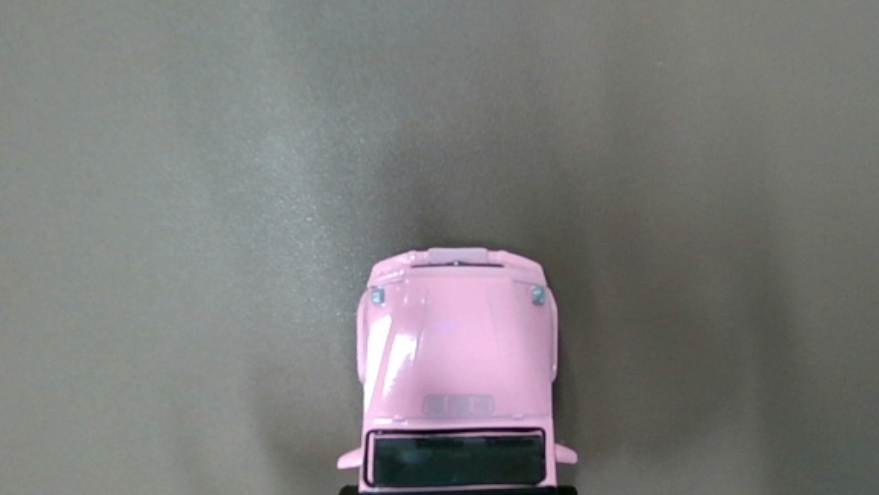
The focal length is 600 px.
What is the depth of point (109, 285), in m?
0.167
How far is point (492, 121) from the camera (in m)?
0.169
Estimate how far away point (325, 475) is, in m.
0.175
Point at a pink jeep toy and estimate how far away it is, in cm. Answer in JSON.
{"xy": [457, 324], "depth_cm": 13.9}
